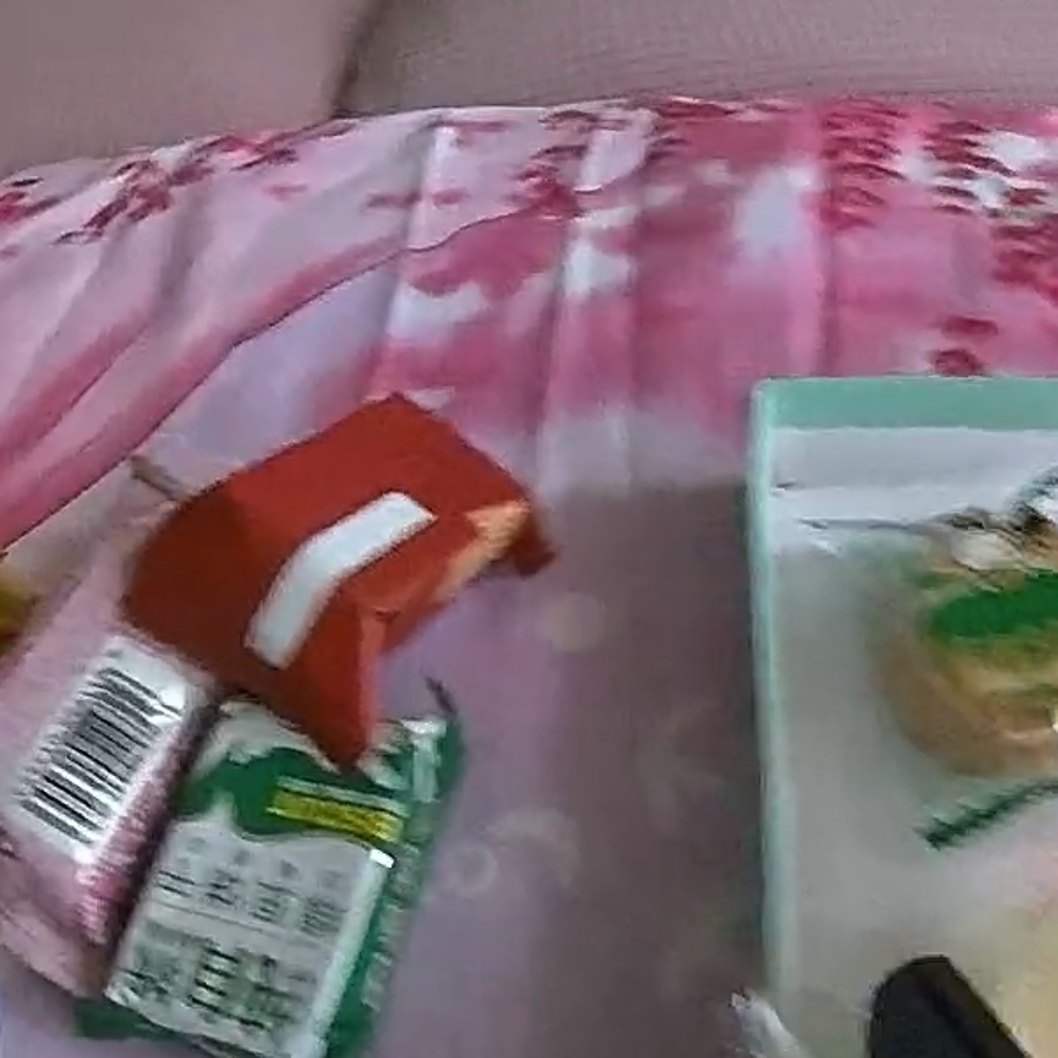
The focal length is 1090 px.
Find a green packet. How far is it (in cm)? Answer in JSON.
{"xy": [281, 893], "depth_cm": 17.2}
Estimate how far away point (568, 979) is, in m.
0.176
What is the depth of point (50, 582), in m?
0.251
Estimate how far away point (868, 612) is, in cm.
19.7
